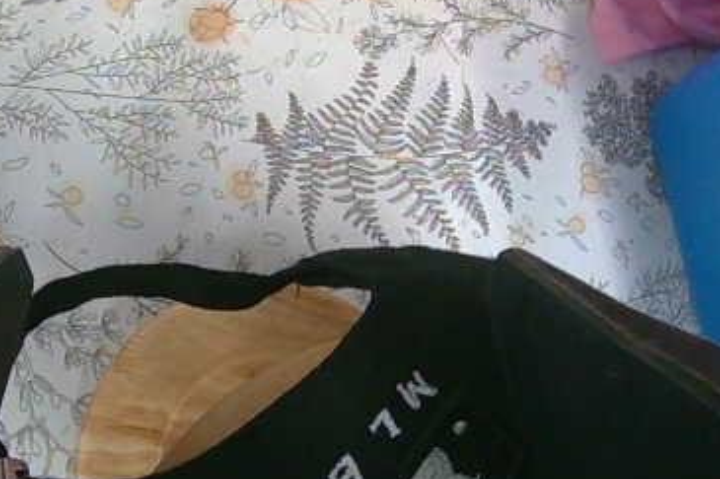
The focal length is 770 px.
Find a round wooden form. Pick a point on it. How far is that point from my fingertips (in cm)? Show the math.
Where the fingertips would meet: pixel (255, 266), depth ≈ 14.9 cm
Round wooden form: pixel (202, 377), depth ≈ 31.6 cm
Forward = object depth - fingertip depth = 31.6 - 14.9 = 16.7 cm
Right of the fingertips ≈ -2.6 cm
Down from the fingertips ≈ 6.7 cm
Distance = √(forward² + right² + down²) = √(16.7² + (-2.6)² + 6.7²) = 18.2 cm
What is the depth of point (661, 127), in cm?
39.1
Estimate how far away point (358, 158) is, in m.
0.37
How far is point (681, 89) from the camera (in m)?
0.37
